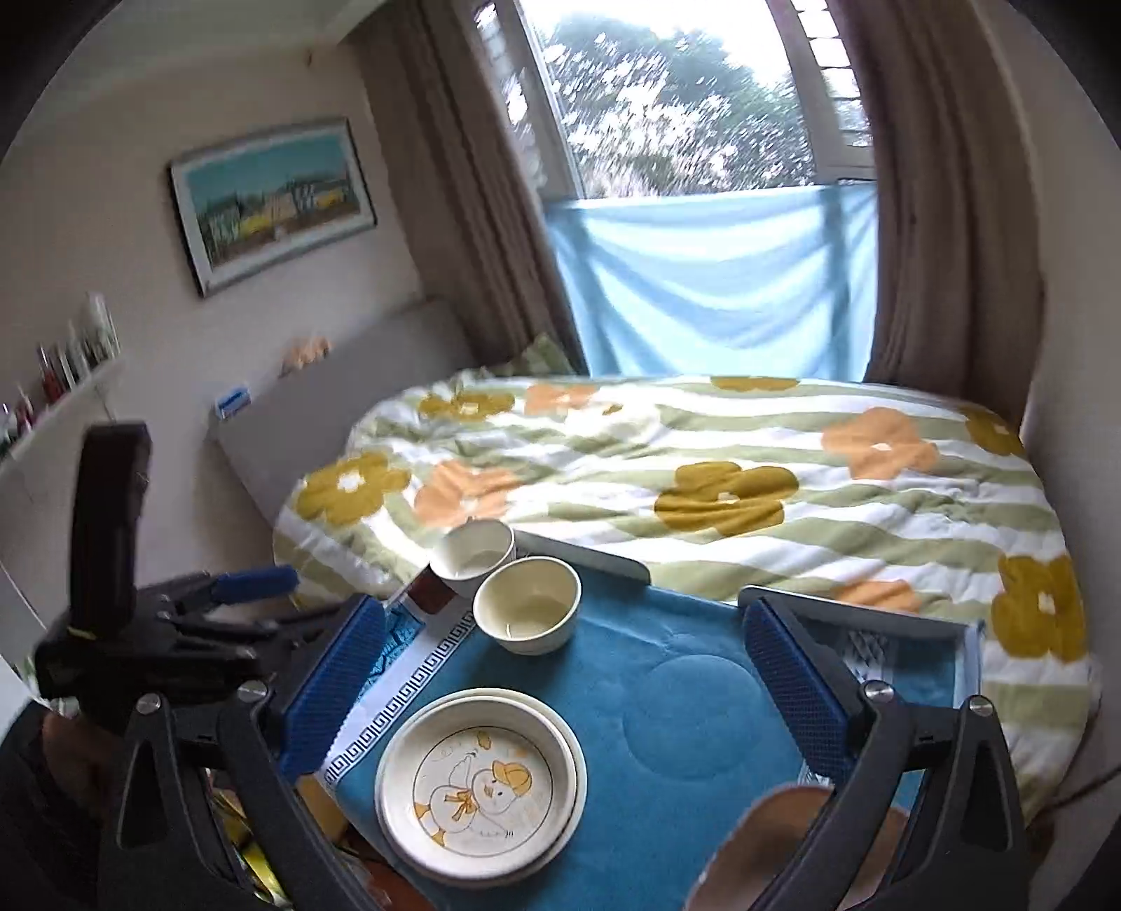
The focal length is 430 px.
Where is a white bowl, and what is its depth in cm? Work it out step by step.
Location: (473, 547)
Edge pixels: (434, 572), (510, 528)
Apparent size = sqrt((510 - 434)**2 + (572 - 528)**2) = 88 px
True size ~ 11.8 cm
Distance = focal length * true size / apparent size = 430 * 11.8 / 88 = 57.7 cm
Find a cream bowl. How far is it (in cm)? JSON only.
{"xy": [526, 602], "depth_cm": 48.2}
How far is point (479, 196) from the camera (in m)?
1.346
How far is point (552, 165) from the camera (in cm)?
132.8
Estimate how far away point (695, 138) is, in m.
1.076
